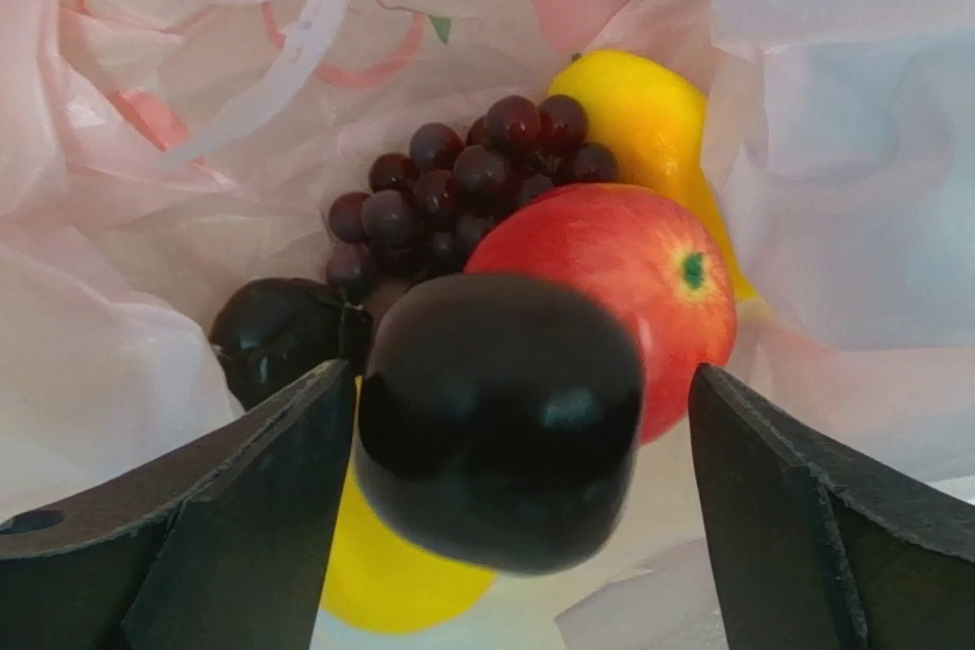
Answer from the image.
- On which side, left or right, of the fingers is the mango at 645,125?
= right
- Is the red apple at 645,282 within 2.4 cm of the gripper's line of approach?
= No.
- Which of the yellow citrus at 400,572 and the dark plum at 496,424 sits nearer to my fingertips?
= dark plum
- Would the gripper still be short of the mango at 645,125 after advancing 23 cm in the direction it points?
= No.
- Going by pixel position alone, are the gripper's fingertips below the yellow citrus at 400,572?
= No.
